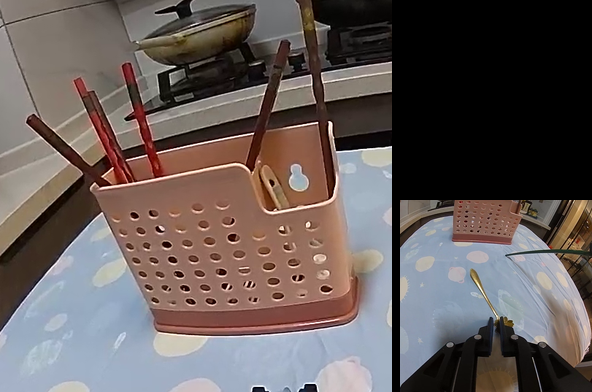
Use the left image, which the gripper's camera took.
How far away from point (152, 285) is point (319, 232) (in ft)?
0.50

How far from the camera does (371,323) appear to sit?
1.037 ft

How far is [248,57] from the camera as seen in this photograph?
1.26 metres

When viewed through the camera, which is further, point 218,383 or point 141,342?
point 141,342

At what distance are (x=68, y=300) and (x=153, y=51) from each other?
788 millimetres

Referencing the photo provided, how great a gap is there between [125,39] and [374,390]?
56.88 inches

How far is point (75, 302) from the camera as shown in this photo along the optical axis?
1.654 feet

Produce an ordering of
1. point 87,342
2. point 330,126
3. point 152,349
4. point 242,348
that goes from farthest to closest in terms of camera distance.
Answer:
point 87,342
point 152,349
point 242,348
point 330,126

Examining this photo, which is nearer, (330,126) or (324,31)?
(330,126)

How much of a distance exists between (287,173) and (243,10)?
2.897 feet

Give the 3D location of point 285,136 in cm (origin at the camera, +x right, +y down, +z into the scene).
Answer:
(6.6, -4.6, 33.9)

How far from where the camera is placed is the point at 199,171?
1.001ft

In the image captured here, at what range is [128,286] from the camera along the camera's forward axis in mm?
492

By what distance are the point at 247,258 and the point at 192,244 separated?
0.140 ft

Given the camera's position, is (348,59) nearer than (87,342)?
No

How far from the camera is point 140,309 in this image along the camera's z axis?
1.459 ft

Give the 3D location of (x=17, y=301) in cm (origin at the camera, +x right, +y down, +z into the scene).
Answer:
(-31.8, 16.6, 73.5)

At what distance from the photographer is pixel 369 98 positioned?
0.82 meters

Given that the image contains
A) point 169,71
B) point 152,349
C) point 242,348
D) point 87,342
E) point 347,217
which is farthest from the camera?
point 169,71

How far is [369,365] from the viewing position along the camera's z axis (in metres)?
0.28

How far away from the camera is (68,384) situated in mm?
376

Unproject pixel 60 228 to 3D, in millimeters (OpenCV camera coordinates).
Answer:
(-270, 55, 871)

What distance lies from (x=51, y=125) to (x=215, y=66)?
0.44m
